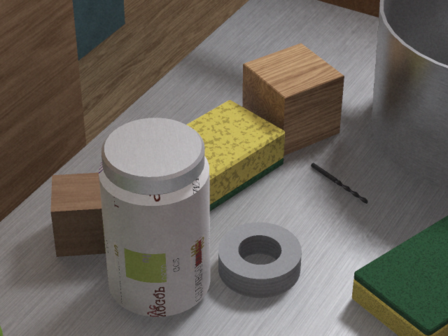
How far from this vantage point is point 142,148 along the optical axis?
721 millimetres

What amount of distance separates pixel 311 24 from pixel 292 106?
218 mm

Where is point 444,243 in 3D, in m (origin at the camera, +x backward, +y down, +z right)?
(-0.799, 0.055, 0.161)

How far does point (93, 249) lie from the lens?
0.825m

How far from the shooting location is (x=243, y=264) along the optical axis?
0.793 metres

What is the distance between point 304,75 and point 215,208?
13.8cm

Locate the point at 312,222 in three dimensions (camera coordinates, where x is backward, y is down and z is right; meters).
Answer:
(-0.857, 0.043, 0.069)

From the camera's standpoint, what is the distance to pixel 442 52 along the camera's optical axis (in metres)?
1.015

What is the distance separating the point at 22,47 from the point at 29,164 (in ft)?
0.531

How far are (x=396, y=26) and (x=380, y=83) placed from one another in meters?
0.080

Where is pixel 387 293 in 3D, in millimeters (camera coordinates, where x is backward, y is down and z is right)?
(-759, 87, 113)

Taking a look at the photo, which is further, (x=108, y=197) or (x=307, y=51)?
(x=307, y=51)

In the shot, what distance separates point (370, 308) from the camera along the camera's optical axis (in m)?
0.775

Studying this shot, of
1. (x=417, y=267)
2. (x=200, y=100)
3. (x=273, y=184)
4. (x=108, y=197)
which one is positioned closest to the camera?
(x=108, y=197)

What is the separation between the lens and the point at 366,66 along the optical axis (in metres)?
1.031

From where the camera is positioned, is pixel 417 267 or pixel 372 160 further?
pixel 372 160

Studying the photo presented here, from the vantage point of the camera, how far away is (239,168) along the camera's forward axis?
2.848 ft

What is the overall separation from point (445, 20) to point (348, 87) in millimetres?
106

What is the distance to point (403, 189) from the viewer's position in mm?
889

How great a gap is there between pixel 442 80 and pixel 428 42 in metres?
0.180

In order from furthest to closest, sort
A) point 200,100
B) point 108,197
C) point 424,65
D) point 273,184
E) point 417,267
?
point 200,100 > point 273,184 > point 424,65 > point 417,267 > point 108,197

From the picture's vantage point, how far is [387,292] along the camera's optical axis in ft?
2.491
